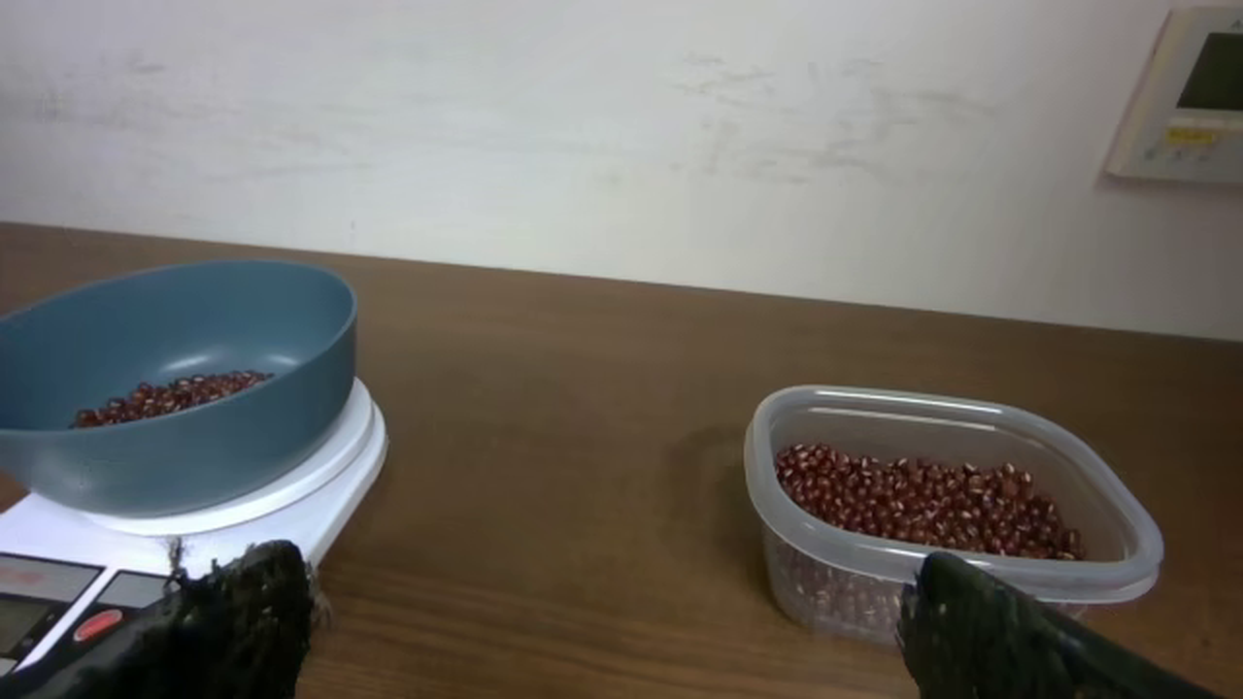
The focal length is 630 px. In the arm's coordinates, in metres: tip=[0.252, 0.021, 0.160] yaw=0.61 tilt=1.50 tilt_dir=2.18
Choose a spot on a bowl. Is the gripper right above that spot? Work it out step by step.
Bowl: pixel (166, 323)
Going straight down, the gripper lands: below the image
Gap right in the image ≈ -0.257 m
Gap up in the image ≈ 0.252 m
Image right, in the arm's axes = (cos(yaw), sin(yaw)) = (cos(0.61), sin(0.61)) = (0.820, 0.573)
Image up, in the arm's axes = (-sin(yaw), cos(yaw)) = (-0.573, 0.820)
Move = gap right · image right + gap up · image up = -0.257 · (0.820, 0.573) + 0.252 · (-0.573, 0.820) = (-0.355, 0.059) m
Target = tip + move = (0.252, 0.021) + (-0.355, 0.059) = (-0.103, 0.080) m
Distance to move = √((-0.355)² + 0.059²) = 0.360 m
Lined up (within 0.02 m)? 0.360 ≥ 0.02, so no
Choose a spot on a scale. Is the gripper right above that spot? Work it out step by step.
Scale: pixel (84, 562)
Going straight down, the gripper lands: below the image
Gap right in the image ≈ -0.232 m
Gap up in the image ≈ 0.128 m
Image right, in the arm's axes = (cos(yaw), sin(yaw)) = (cos(0.61), sin(0.61)) = (0.820, 0.573)
Image up, in the arm's axes = (-sin(yaw), cos(yaw)) = (-0.573, 0.820)
Move = gap right · image right + gap up · image up = -0.232 · (0.820, 0.573) + 0.128 · (-0.573, 0.820) = (-0.264, -0.028) m
Target = tip + move = (0.252, 0.021) + (-0.264, -0.028) = (-0.012, -0.007) m
Distance to move = √((-0.264)² + (-0.028)²) = 0.265 m
Lined up (within 0.02 m)? 0.265 ≥ 0.02, so no
